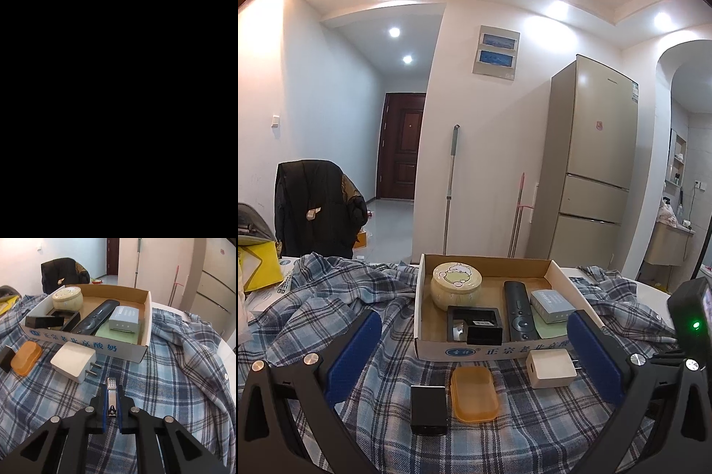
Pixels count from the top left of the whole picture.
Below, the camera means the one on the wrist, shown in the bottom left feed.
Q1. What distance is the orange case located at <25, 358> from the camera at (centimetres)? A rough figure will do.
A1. 13 centimetres.

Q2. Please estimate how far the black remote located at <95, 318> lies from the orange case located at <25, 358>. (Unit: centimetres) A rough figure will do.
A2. 14 centimetres.

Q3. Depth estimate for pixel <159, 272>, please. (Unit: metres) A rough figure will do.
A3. 1.08 metres.

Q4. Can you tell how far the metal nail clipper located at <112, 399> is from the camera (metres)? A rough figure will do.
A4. 0.11 metres.

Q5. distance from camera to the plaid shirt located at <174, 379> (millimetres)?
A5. 148 millimetres.

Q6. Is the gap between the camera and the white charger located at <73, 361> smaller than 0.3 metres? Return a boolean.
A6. True

